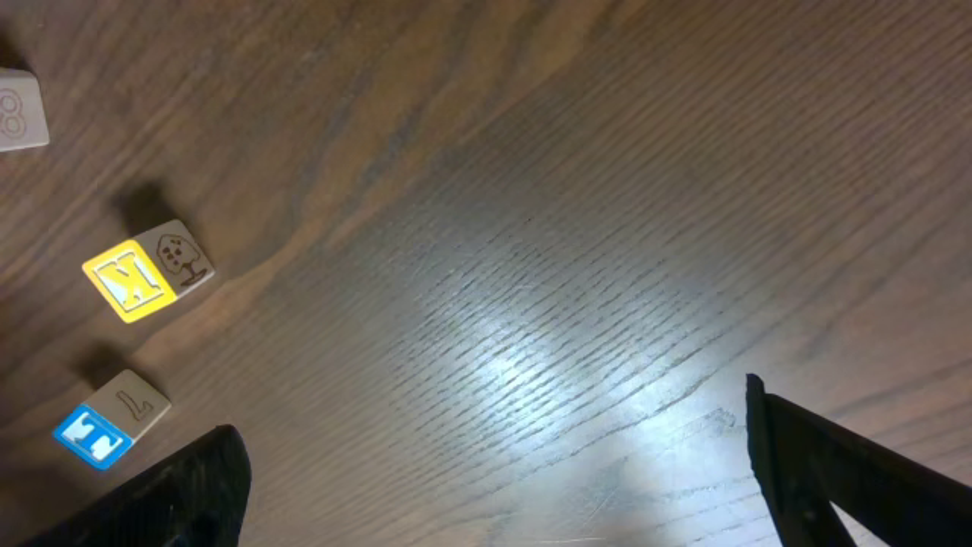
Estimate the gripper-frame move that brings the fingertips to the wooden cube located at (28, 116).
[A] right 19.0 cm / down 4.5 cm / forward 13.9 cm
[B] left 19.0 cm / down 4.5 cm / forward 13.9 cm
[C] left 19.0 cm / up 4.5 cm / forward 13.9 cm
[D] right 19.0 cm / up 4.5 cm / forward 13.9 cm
[C] left 19.0 cm / up 4.5 cm / forward 13.9 cm
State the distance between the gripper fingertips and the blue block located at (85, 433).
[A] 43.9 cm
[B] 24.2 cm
[B] 24.2 cm
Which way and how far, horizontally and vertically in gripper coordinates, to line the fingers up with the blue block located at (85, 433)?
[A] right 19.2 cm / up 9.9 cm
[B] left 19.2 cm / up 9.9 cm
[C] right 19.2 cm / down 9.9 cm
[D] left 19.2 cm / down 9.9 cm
[D] left 19.2 cm / down 9.9 cm
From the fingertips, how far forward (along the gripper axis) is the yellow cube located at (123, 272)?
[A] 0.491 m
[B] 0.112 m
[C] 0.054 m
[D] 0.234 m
[B] 0.112 m
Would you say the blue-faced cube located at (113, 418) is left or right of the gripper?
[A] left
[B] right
[A] left
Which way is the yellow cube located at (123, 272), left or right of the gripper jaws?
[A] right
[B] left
[B] left
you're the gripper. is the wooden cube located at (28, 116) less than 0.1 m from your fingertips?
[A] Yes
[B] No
[B] No
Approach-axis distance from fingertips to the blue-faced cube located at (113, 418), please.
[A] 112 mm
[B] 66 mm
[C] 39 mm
[A] 112 mm
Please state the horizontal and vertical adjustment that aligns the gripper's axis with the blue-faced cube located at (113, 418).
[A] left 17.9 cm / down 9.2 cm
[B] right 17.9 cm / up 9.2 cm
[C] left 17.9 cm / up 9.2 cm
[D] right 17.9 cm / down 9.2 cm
[A] left 17.9 cm / down 9.2 cm
